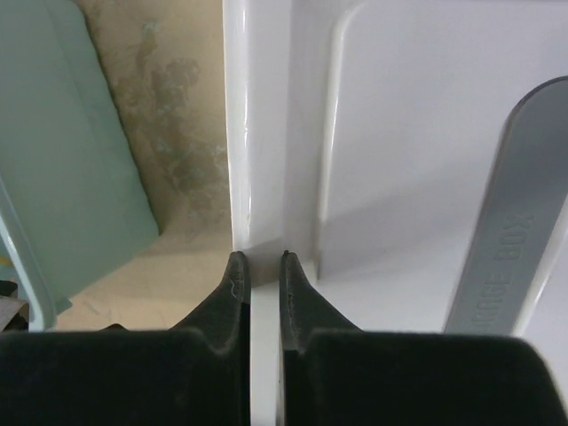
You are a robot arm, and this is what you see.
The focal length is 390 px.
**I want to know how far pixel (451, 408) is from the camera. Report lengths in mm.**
30 millimetres

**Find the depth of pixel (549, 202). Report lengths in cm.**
14.6 centimetres

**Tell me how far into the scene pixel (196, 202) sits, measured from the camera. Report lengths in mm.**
363 millimetres

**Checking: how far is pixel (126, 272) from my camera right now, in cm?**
46.3 centimetres

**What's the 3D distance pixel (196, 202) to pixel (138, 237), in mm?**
68 millimetres

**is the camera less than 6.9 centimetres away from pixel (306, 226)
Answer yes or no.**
no

